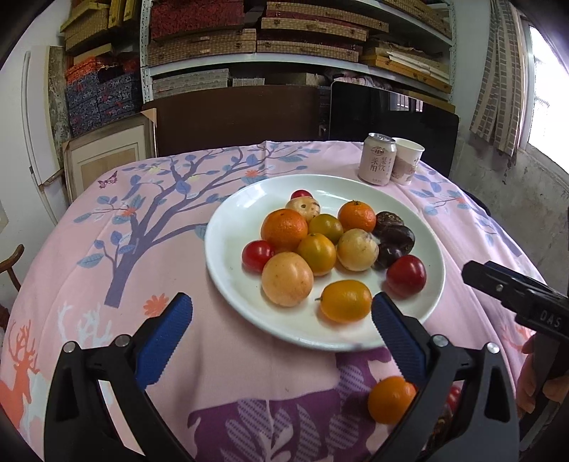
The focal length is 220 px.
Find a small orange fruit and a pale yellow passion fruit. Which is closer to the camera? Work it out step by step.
Small orange fruit: at (391, 399), depth ≈ 9.6 cm
Pale yellow passion fruit: at (287, 279), depth ≈ 16.5 cm
Comparison: 9.6 < 16.5
Closer: small orange fruit
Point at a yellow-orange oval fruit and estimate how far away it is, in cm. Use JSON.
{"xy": [346, 300], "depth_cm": 15.2}
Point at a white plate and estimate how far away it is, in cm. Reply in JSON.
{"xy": [227, 227], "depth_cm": 23.1}
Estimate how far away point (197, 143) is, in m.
0.953
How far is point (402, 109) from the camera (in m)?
0.919
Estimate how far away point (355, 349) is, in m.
0.123
